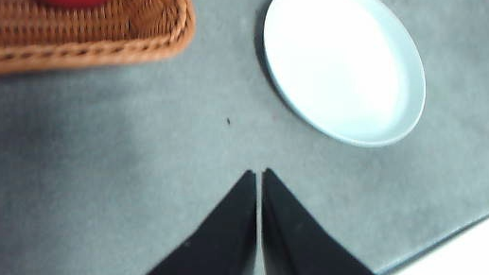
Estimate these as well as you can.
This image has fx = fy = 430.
the basket at <154, 31> left-right offset: Left by 80 millimeters.
the basket at <154, 31> z distance from camera: 322 millimeters.
